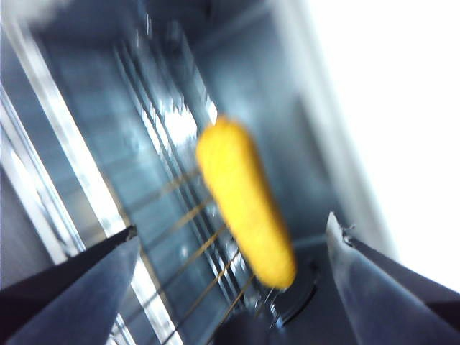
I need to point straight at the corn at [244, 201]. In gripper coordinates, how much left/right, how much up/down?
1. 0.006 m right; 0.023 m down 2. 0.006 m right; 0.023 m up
1. 0.006 m right; 0.023 m down

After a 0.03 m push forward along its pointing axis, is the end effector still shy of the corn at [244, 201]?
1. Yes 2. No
1. Yes

